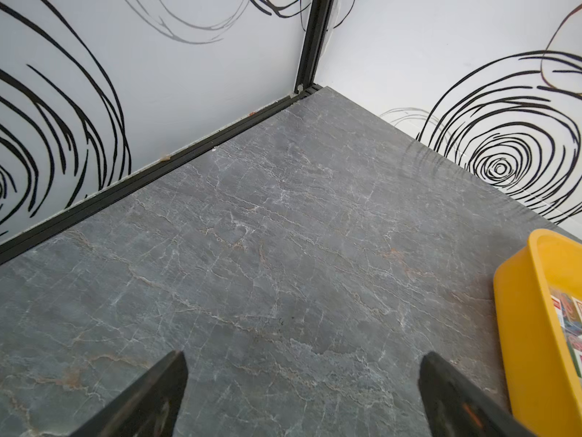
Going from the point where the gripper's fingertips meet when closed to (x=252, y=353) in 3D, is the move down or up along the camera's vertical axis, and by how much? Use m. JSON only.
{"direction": "down", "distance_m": 0.050}

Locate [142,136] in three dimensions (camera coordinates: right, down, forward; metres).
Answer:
(-0.187, -0.097, 0.321)

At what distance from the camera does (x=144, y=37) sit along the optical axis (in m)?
0.266

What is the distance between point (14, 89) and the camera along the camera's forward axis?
211 millimetres

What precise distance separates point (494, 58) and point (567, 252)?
0.314 meters

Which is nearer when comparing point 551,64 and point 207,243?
point 207,243

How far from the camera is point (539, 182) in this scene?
0.432 meters

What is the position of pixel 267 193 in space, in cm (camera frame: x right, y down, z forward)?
(-2.8, -2.8, 30.3)

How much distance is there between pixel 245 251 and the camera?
0.821ft

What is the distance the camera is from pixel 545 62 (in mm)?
361

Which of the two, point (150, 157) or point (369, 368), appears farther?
point (150, 157)

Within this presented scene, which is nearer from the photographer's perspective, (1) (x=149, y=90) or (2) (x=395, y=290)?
(2) (x=395, y=290)

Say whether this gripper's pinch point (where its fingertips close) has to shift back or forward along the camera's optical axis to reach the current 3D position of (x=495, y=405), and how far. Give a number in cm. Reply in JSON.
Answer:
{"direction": "back", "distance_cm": 3.1}

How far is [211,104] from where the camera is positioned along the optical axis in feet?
1.269

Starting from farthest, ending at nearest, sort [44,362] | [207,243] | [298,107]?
[298,107], [207,243], [44,362]

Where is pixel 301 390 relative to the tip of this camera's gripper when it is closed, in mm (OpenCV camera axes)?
(3, 75, 95)

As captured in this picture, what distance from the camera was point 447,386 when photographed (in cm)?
7.3

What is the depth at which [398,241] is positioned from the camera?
0.994ft

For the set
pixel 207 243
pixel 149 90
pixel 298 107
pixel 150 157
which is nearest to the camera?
pixel 207 243

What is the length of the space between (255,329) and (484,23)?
0.541 metres

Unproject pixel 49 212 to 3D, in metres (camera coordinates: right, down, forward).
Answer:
(-0.260, -0.006, 0.277)

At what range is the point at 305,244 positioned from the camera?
10.65 inches

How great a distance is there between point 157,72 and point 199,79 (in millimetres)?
63

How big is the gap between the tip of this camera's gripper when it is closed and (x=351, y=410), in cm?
13.6

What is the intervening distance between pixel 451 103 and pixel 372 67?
169mm

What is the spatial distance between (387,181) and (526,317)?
221 mm

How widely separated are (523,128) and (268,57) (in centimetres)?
46.5
